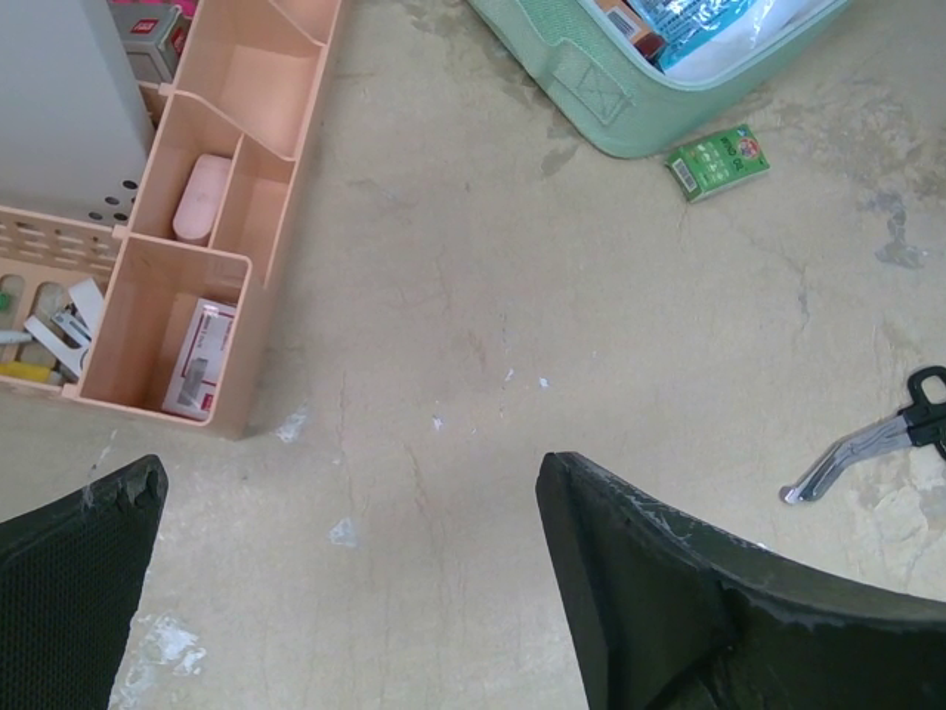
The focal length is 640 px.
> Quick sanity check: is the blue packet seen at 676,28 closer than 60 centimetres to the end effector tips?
yes
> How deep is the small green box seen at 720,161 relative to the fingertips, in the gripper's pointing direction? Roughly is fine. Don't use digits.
twenty-nine centimetres
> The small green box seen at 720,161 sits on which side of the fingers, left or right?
right
